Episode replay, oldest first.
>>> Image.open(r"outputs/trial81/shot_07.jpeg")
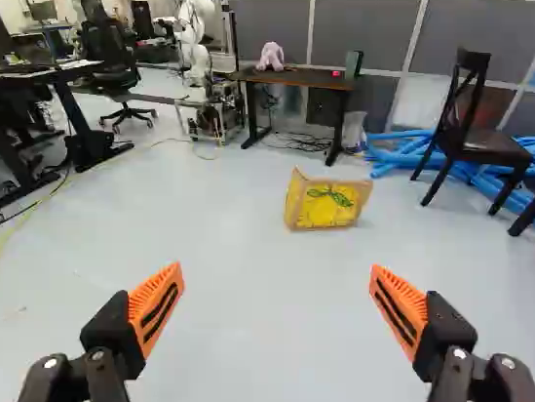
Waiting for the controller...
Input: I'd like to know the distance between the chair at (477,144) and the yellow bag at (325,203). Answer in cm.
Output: Around 94 centimetres, point to point.
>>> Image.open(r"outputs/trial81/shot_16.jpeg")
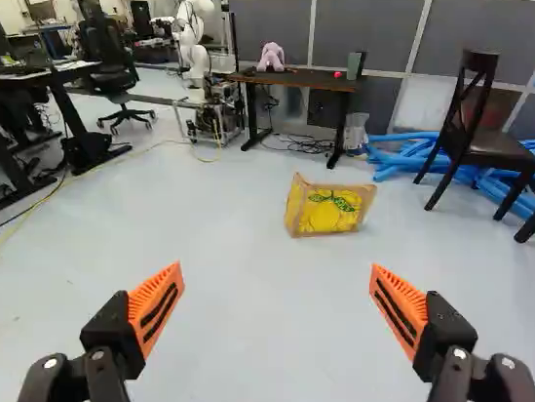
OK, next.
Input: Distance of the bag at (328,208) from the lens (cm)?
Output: Approximately 133 centimetres.
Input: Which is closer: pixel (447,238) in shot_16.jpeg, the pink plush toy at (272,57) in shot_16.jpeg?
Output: Pixel (447,238) in shot_16.jpeg is closer.
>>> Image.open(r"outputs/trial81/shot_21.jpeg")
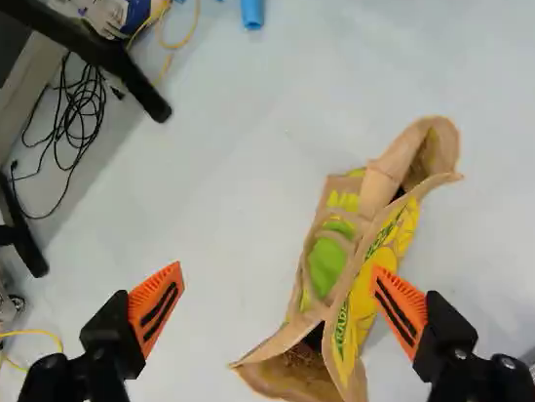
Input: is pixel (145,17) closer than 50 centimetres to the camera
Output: No.
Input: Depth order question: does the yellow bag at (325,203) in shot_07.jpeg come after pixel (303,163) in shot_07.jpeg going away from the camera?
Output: No.
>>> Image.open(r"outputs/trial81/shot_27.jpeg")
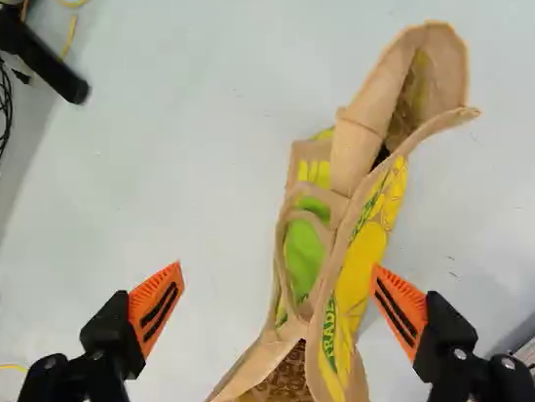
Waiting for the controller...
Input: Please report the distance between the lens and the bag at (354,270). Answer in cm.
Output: Estimated at 36 centimetres.
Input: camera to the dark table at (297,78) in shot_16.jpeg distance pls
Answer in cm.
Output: Close to 187 centimetres.
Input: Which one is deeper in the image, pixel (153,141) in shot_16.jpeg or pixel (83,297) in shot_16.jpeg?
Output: The farther one is pixel (153,141) in shot_16.jpeg.
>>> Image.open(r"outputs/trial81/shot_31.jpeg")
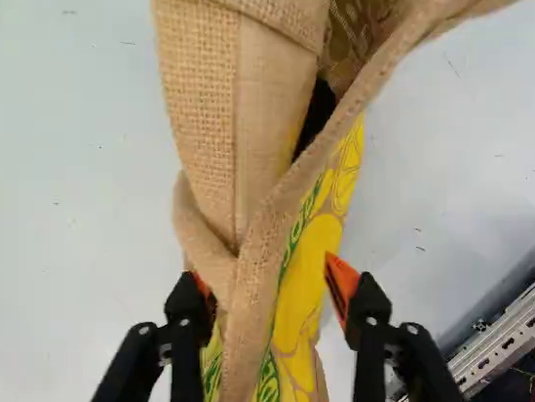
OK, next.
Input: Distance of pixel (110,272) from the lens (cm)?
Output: 40 centimetres from the camera.
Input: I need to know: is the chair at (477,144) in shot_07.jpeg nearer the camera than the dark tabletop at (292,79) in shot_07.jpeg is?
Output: Yes.
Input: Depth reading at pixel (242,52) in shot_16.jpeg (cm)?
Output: Close to 233 centimetres.
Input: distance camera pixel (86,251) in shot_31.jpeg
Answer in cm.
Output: 39 centimetres, roughly.
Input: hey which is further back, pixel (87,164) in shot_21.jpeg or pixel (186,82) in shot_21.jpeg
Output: Looks like pixel (87,164) in shot_21.jpeg.
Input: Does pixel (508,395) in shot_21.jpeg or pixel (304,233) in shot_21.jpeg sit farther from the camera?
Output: I think pixel (304,233) in shot_21.jpeg.
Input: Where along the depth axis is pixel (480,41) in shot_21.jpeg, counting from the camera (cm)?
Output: That's 52 centimetres.
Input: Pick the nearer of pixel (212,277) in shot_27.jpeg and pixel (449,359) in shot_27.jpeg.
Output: Pixel (449,359) in shot_27.jpeg, by the look of it.
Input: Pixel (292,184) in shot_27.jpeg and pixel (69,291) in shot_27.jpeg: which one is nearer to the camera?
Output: Pixel (292,184) in shot_27.jpeg is closer.
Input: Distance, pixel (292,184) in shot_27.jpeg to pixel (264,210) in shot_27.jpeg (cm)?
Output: My estimate is 9 centimetres.
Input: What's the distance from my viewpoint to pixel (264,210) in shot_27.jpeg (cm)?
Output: Its depth is about 53 centimetres.
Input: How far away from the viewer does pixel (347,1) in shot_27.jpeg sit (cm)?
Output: It's about 46 centimetres away.
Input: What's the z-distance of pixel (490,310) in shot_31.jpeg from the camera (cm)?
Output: About 39 centimetres.
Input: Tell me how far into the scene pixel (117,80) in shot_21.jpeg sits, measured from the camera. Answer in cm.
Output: 90 centimetres or so.
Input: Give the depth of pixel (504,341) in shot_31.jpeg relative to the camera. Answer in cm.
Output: 33 centimetres or so.
